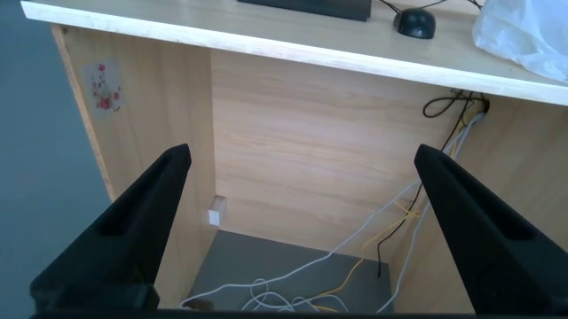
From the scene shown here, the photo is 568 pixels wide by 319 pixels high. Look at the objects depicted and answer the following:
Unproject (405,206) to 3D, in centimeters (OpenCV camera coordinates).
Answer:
(41.7, 13.2, 95.7)

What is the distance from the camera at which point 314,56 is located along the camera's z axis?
0.303 meters

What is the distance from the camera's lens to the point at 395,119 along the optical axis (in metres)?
0.813

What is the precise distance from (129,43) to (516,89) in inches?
21.46

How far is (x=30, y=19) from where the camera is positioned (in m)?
0.372

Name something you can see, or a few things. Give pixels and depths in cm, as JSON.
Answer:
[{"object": "counter", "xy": [265, 40], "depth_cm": 30.3}]

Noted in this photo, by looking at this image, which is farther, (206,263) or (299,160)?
(206,263)

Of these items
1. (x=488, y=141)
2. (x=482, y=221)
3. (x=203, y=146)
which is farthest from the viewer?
(x=203, y=146)

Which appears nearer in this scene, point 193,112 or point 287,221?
point 193,112

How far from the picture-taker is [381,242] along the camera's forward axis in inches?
42.24

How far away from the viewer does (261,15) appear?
379 mm

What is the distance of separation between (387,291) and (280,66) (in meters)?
0.877

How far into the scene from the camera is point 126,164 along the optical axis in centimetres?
56.0

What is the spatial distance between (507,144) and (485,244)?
688 millimetres

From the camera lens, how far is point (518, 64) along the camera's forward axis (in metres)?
0.330

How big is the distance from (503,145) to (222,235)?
0.976m

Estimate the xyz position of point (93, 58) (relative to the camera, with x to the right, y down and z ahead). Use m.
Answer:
(-0.274, -0.161, 0.426)

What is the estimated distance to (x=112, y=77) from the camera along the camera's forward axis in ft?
1.544
